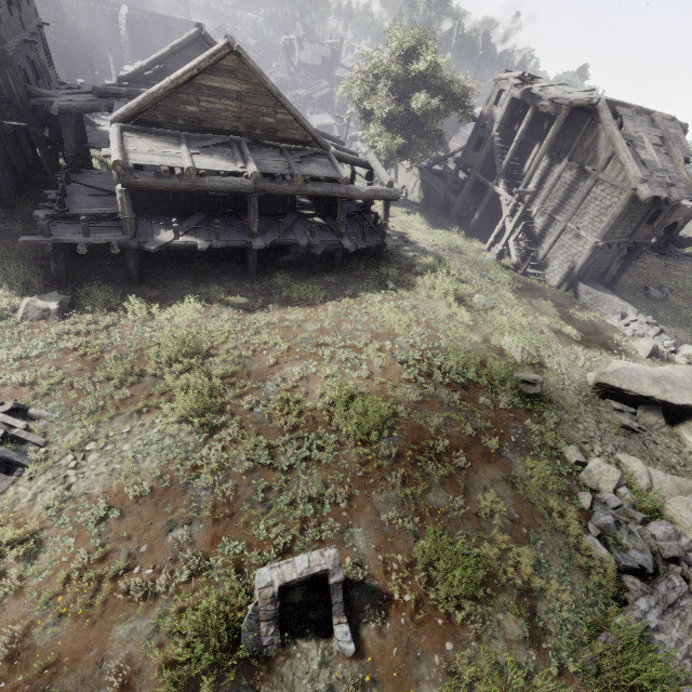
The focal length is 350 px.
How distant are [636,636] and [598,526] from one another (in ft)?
8.37

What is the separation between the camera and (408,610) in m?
5.99

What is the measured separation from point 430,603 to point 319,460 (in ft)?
11.9

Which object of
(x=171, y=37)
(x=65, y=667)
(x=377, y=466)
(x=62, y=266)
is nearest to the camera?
(x=65, y=667)

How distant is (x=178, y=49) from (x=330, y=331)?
18469mm

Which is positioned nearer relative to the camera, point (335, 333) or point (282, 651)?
point (282, 651)

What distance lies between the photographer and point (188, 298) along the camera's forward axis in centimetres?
1389

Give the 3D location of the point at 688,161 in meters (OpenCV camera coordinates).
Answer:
(21.23, -11.44, 21.47)

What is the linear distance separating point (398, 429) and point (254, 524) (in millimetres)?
4163

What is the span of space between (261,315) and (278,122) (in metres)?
8.49

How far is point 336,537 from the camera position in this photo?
6.91 metres

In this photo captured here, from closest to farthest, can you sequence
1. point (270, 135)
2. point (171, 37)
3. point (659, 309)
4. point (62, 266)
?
point (62, 266) < point (270, 135) < point (659, 309) < point (171, 37)

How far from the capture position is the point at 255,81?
44.4 feet

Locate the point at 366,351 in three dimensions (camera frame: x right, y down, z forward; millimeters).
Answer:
(699, 208, 12086)

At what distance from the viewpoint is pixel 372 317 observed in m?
14.0

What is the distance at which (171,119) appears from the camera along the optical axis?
43.8ft

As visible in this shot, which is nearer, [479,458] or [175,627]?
[175,627]

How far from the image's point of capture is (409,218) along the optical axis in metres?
25.6

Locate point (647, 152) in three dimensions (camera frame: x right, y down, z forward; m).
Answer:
(17.05, -10.93, 19.59)

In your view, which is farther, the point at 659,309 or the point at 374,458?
the point at 659,309

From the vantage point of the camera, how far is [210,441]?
8.56 m

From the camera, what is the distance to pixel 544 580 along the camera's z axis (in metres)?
6.93

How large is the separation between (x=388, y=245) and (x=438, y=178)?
661 inches
